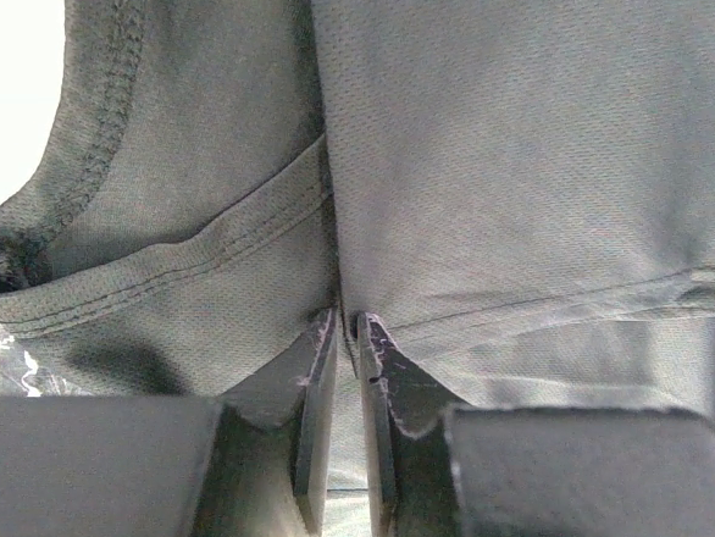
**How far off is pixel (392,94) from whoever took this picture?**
11.7 centimeters

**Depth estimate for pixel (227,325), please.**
14.8 centimeters

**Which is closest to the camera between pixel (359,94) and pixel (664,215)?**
pixel (359,94)

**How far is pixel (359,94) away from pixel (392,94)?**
0.9 centimeters

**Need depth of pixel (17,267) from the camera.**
11.7 centimeters

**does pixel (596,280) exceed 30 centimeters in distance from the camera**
no

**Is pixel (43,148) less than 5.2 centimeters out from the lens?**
no

